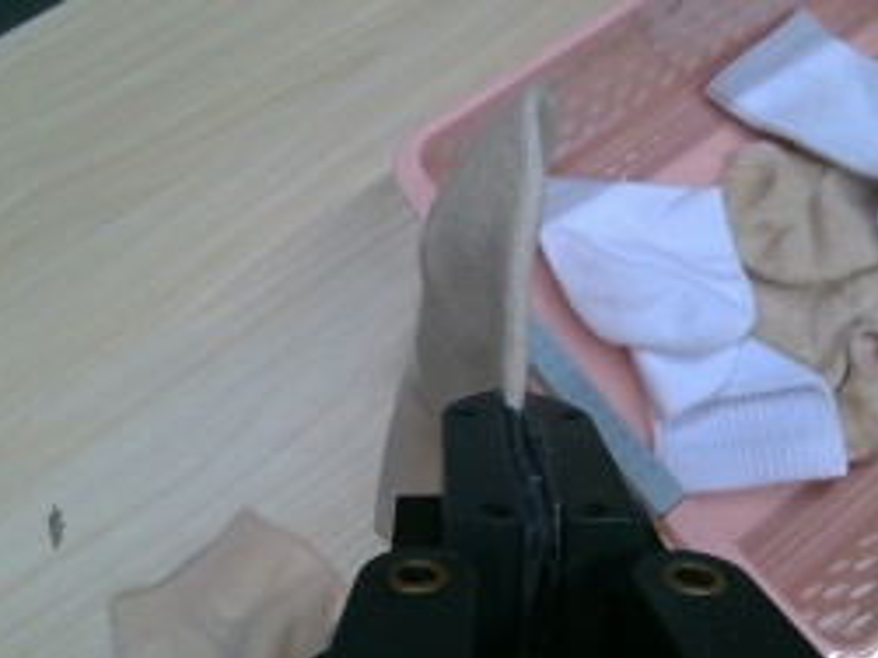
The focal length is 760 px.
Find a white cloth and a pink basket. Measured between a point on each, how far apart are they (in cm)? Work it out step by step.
White cloth: pixel (638, 236), depth: about 31.7 cm
Pink basket: pixel (862, 547), depth: about 27.8 cm
Difference in the image plane: about 14.4 cm
Depth difference = 31.7 - 27.8 = 3.9 cm
Distance = sqrt(difference in the image plane^2 + depth difference^2) = sqrt(14.4^2 + 3.9^2) = 14.9 cm
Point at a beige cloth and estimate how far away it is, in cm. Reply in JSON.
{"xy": [855, 306], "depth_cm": 31.1}
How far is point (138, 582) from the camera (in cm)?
28.9
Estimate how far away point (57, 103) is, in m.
0.347
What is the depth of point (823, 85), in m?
0.340
